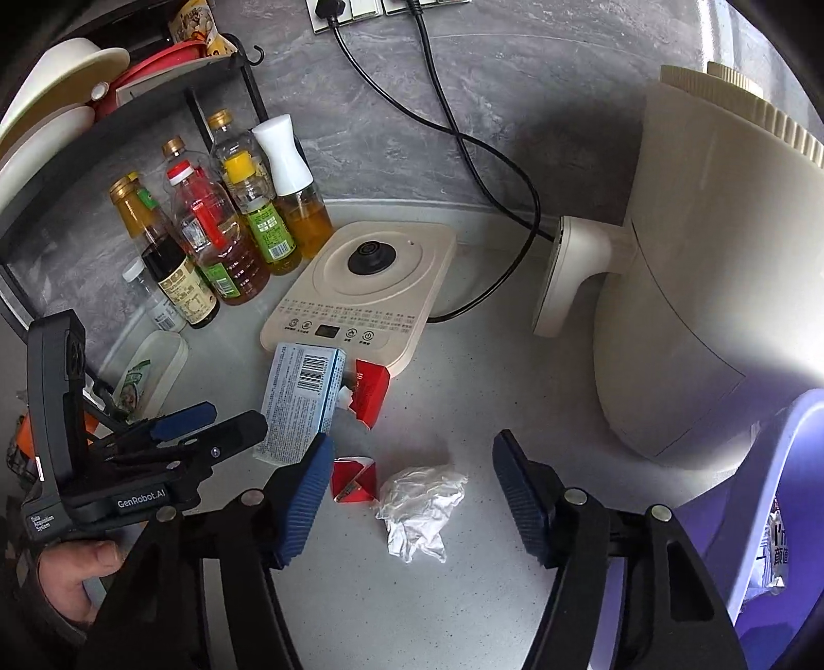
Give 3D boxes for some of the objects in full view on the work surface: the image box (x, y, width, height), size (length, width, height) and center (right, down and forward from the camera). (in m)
1. crumpled white plastic bag: [376, 466, 92, 97]; [0.069, 0.056, 0.025]; [0.006, 0.125, 0.196] m

